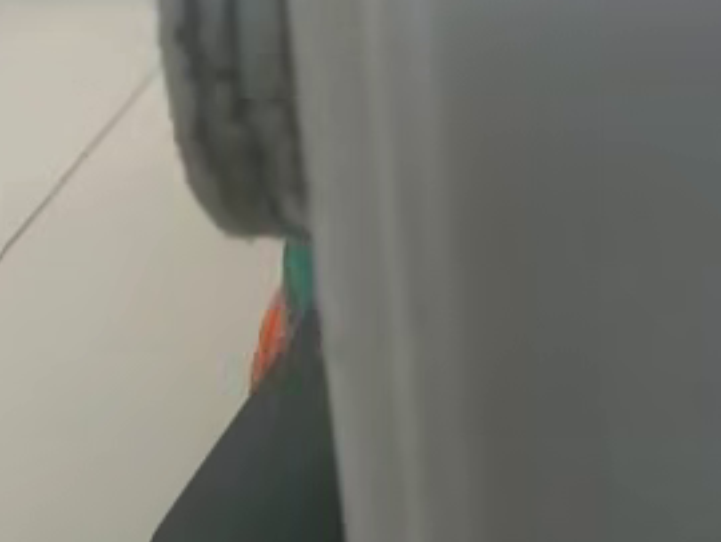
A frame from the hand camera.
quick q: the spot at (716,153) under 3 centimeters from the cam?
No

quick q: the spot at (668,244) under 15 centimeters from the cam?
Yes

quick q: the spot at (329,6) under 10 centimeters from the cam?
Yes

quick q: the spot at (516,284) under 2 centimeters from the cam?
No

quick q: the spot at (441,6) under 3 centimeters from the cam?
No

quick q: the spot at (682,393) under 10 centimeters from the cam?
Yes

